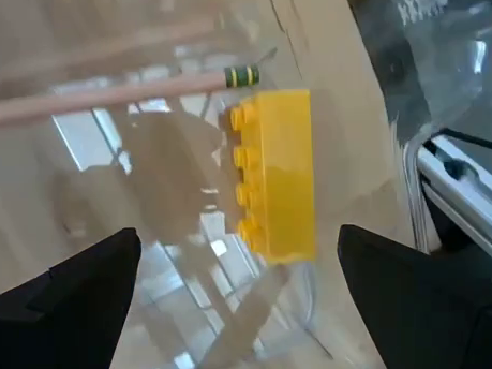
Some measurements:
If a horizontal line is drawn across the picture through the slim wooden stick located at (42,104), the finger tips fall below it.
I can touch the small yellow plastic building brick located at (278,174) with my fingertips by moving 1.7 cm right, 1.1 cm up and 3.3 cm forward.
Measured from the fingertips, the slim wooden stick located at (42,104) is 10.3 cm away.
